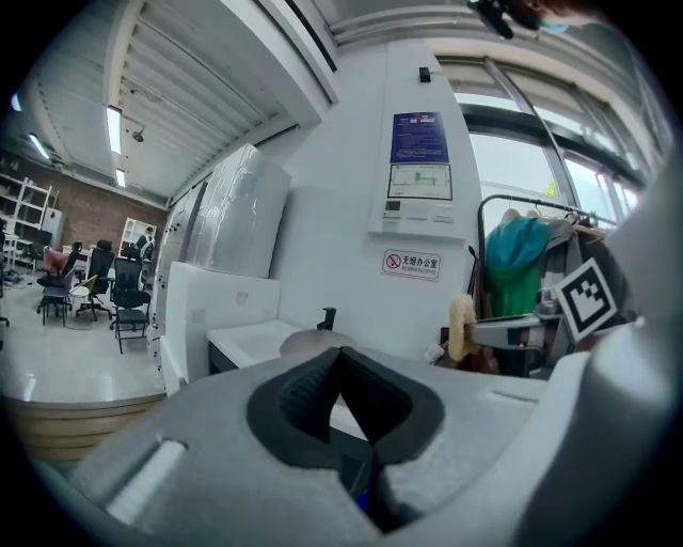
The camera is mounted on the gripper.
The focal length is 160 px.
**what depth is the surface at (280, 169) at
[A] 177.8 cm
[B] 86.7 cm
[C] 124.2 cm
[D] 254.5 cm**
B

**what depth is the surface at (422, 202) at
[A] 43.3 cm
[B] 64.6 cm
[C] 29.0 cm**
B

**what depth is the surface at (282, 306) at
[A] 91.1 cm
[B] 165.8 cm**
A

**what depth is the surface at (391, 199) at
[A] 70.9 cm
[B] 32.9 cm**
A

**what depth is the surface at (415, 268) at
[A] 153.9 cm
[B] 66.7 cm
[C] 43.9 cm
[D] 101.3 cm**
B

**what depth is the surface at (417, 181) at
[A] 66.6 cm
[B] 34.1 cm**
A

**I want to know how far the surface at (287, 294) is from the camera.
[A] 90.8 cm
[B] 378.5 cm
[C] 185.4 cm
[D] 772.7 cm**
A

